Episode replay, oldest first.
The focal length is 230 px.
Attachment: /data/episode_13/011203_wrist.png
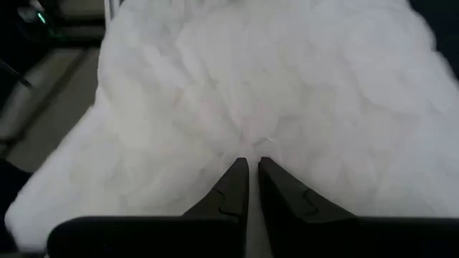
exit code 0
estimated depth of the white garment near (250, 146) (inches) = 5.1
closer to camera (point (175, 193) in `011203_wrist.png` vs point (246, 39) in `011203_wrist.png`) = point (175, 193) in `011203_wrist.png`
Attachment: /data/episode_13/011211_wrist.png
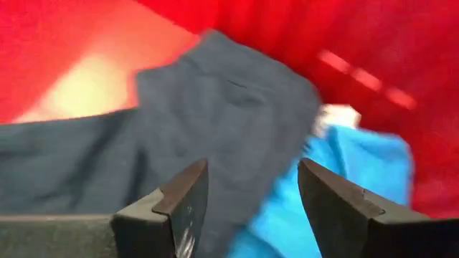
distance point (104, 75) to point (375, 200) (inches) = 10.5
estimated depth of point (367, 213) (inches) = 2.3
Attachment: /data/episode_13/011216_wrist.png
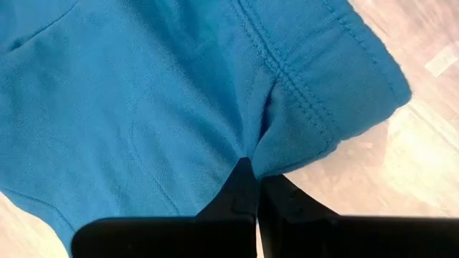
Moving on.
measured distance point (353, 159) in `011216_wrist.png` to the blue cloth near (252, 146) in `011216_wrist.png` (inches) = 2.5
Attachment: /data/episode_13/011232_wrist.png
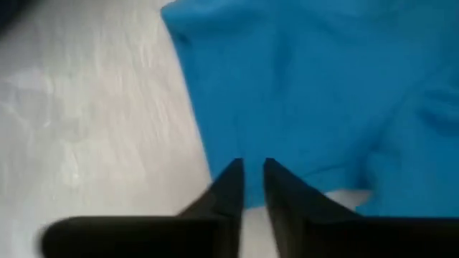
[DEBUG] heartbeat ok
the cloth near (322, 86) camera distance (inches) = 5.6
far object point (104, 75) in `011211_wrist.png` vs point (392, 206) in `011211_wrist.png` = point (104, 75) in `011211_wrist.png`
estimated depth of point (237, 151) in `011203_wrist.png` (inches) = 5.1
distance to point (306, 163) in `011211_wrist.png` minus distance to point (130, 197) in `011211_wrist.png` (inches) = -3.3
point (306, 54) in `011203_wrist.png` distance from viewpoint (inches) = 5.6
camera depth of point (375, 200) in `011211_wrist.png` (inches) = 2.6
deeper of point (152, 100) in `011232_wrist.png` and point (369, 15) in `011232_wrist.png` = point (152, 100) in `011232_wrist.png`
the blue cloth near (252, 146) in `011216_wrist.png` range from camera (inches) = 4.8
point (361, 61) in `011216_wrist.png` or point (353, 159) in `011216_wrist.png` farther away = point (353, 159) in `011216_wrist.png`
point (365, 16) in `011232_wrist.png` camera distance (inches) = 5.7
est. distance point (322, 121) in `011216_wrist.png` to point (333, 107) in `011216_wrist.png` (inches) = 0.4
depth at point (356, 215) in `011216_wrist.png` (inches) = 5.6
